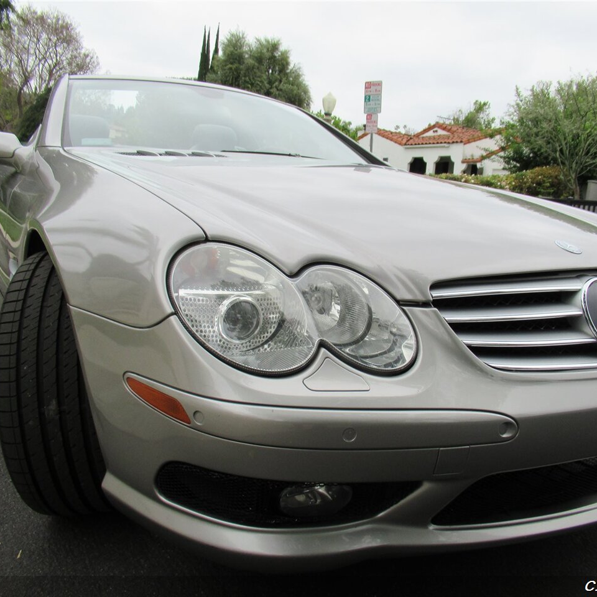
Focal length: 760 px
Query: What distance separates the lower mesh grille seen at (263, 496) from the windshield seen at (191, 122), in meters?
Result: 1.652 m
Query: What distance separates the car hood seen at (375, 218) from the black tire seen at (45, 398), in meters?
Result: 0.843 m
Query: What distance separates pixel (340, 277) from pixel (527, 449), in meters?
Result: 0.494 m
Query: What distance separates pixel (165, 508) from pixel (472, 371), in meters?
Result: 0.657 m
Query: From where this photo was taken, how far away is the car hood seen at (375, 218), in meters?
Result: 1.775 m
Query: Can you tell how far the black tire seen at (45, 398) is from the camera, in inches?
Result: 64.6 in
